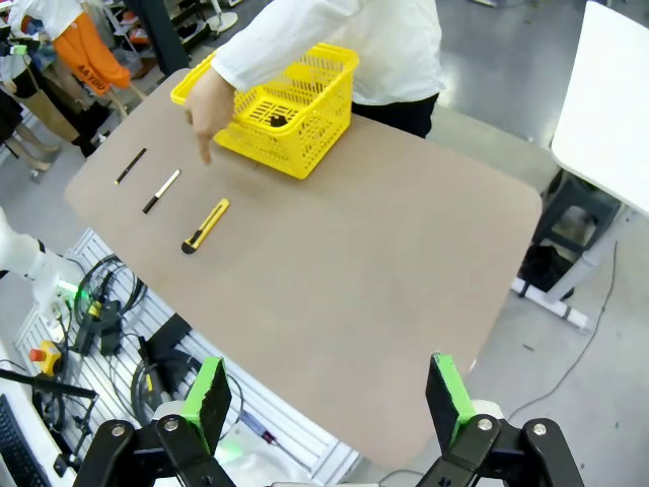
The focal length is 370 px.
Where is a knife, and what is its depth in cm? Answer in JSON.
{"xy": [205, 226], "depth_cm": 74.9}
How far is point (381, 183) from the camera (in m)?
0.730
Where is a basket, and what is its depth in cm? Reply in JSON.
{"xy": [305, 133], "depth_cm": 64.6}
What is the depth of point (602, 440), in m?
1.098
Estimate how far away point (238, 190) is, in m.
0.791
